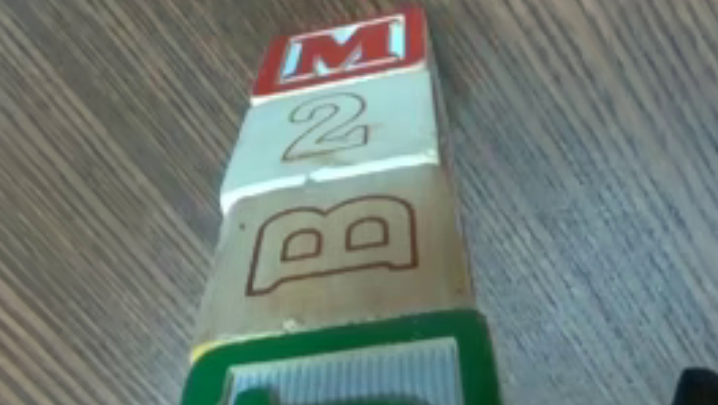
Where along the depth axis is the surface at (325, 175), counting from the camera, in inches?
about 4.6 in
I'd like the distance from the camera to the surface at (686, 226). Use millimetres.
about 190 mm
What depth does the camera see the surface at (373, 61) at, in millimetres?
about 146 mm
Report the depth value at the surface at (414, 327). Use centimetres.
about 8.7 cm
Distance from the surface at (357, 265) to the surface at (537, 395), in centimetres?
about 13.0 cm
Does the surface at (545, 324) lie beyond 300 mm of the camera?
no
